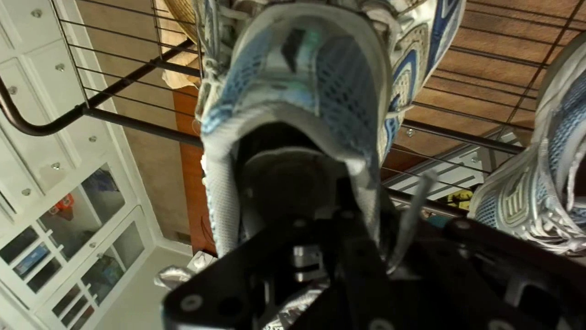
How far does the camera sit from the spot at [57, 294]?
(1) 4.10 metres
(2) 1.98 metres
2
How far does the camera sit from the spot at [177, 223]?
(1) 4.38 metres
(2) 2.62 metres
2
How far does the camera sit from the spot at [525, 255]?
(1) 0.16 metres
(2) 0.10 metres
2
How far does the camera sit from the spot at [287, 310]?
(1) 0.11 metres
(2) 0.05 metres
1
